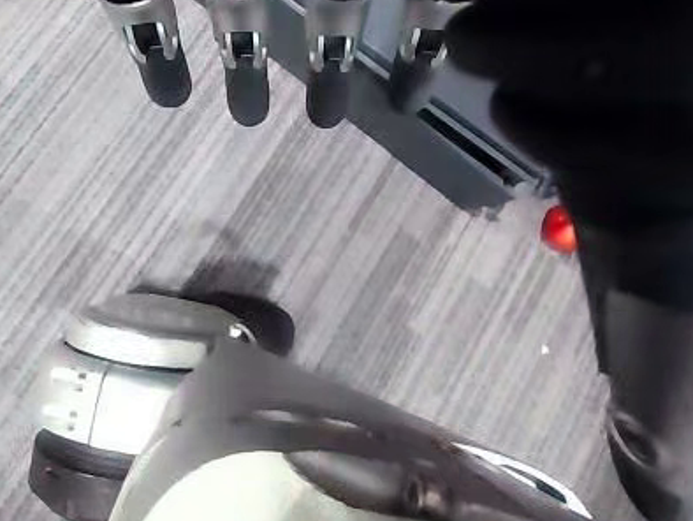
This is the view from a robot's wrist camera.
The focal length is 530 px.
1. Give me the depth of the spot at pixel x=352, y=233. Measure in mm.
651 millimeters
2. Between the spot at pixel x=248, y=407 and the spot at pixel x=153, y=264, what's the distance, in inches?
16.8 inches
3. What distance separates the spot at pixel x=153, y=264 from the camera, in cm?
58.3 centimeters
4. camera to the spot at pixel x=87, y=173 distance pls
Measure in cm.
56.8 centimeters
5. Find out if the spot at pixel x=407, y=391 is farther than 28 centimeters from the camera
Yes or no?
Yes
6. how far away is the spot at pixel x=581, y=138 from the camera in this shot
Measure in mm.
73 millimeters
